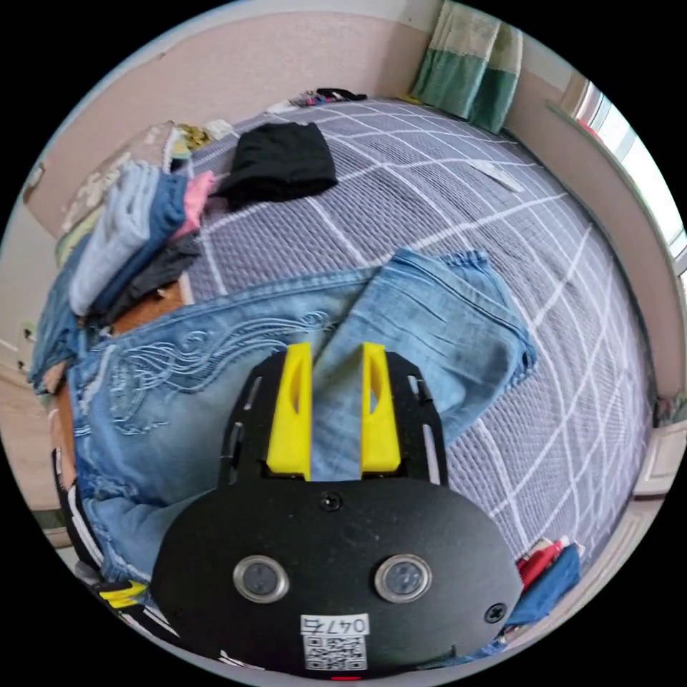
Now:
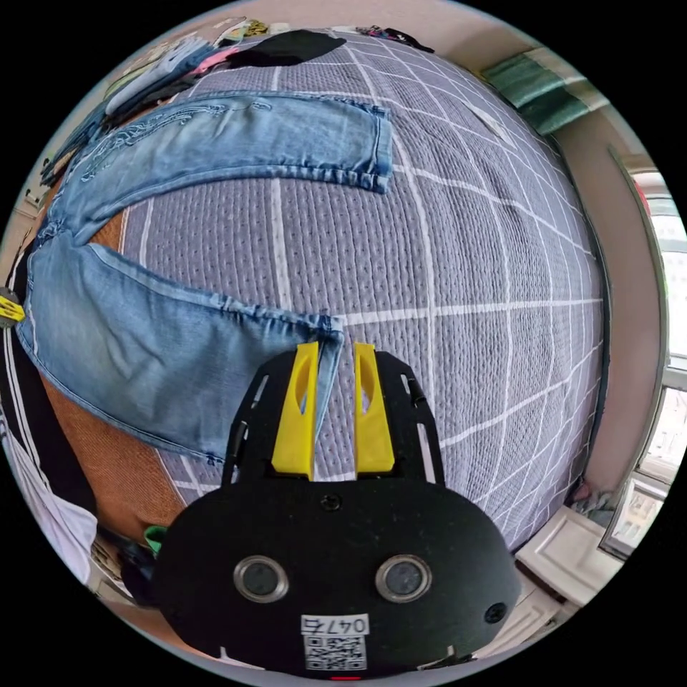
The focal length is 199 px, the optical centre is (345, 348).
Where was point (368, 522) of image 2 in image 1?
on the gripper
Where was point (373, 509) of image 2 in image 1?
on the gripper
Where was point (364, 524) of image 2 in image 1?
on the gripper
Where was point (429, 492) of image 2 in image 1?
on the gripper
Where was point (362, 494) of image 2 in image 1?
on the gripper
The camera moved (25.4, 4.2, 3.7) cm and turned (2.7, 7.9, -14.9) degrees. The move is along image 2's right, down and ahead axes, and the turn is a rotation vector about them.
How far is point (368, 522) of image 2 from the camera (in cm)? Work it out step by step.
Match in image 1: it moves with the camera, so can't triangulate
Estimated depth ≈ 4.0 cm
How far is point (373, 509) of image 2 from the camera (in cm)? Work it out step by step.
Match in image 1: it moves with the camera, so can't triangulate
Estimated depth ≈ 4.3 cm
